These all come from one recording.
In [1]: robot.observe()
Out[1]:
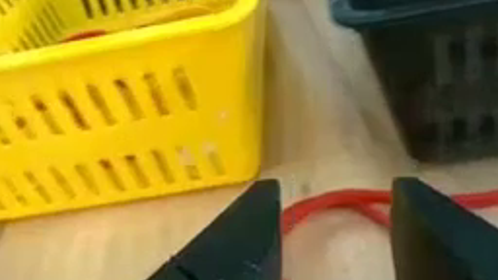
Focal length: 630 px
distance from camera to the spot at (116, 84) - 6 inches.
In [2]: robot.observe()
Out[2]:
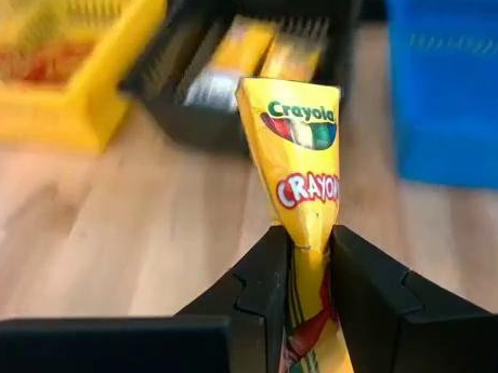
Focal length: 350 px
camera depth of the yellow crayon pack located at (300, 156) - 4 inches.
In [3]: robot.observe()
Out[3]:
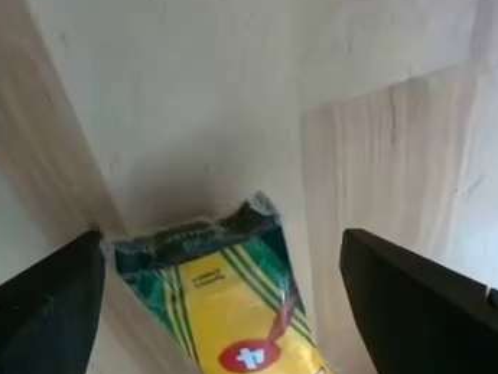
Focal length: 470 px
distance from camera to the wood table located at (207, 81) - 4 inches.
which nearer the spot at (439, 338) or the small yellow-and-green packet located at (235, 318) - The spot at (439, 338).
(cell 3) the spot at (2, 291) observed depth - 3 inches.
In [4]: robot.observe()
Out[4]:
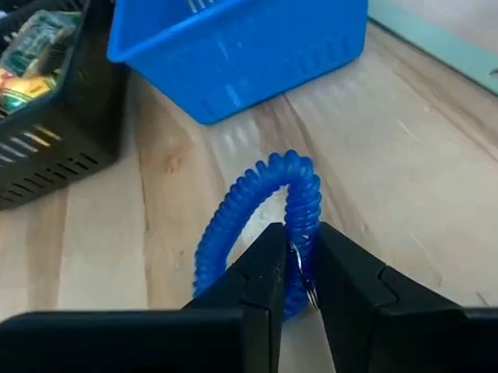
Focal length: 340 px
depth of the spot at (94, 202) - 7 inches.
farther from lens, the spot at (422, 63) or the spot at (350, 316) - The spot at (422, 63).
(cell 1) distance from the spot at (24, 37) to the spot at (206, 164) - 5 inches.
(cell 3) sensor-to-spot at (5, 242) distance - 4 inches.
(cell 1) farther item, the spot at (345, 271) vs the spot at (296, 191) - The spot at (296, 191).
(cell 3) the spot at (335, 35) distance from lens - 4 inches.
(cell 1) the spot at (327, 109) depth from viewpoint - 8 inches.
